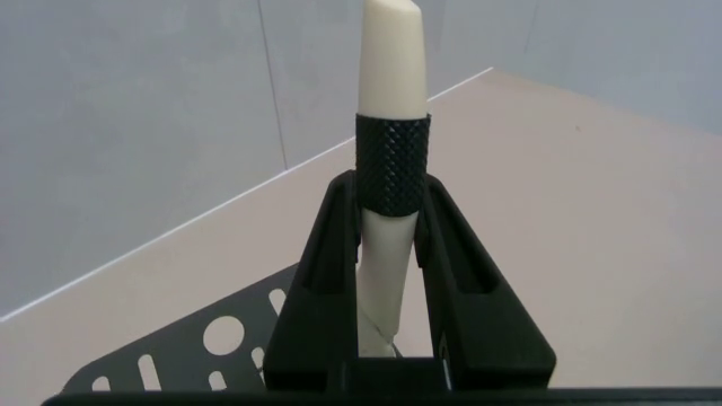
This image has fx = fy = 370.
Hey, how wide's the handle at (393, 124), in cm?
2.0 cm.
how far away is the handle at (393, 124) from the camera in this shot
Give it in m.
0.100 m.
